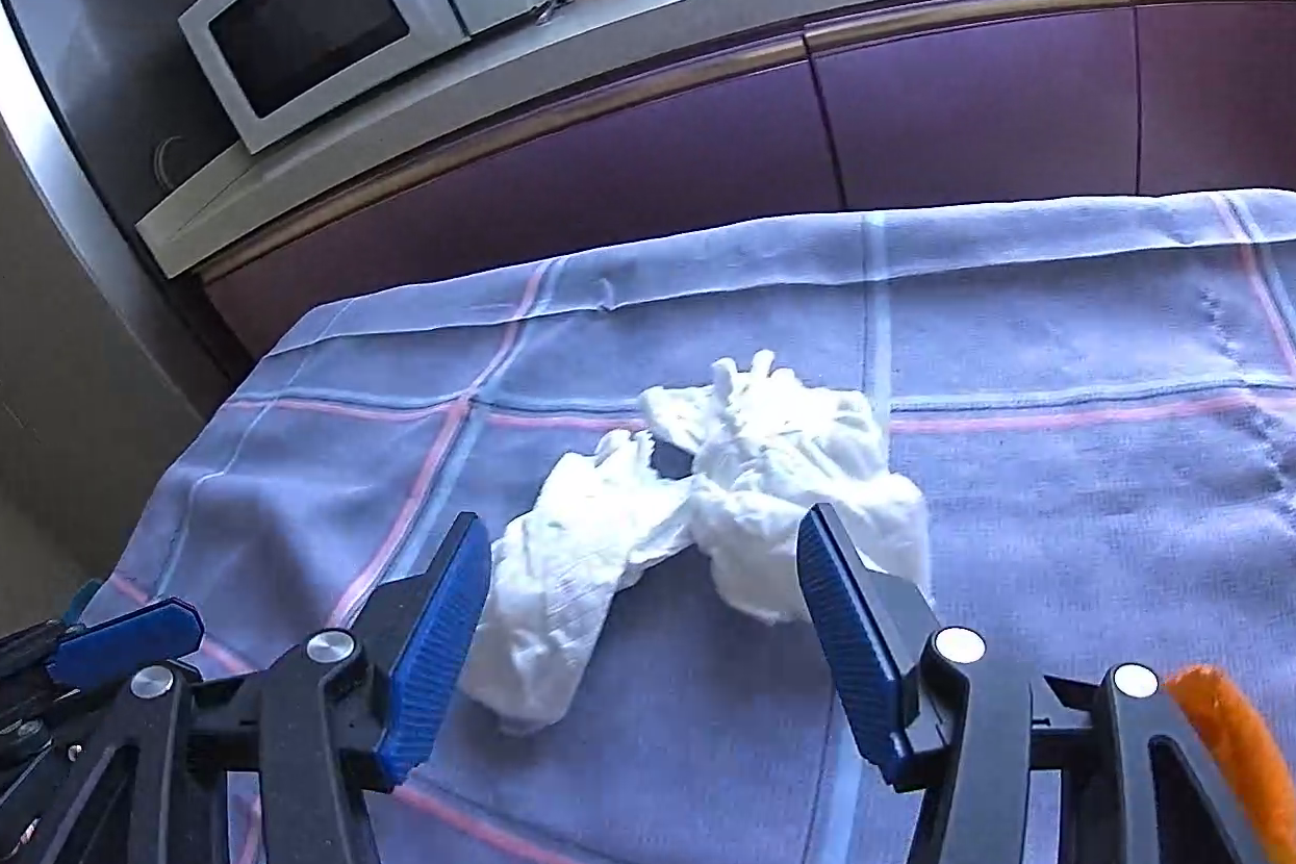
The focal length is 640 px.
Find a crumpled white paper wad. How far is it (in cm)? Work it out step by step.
Position in the image: (720, 510)
Edge pixels: (689, 527), (887, 451)
Size in the image = sqrt((887 - 689)^2 + (527 - 451)^2) = 212 px
Actual size: about 5.6 cm
Depth = focal length * actual size / size in the image = 640 * 5.6 / 212 = 16.9 cm
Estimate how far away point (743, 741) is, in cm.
13.5
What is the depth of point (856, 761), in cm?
12.1
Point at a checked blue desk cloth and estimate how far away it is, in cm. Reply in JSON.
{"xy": [1106, 375], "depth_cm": 16.5}
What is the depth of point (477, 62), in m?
0.54
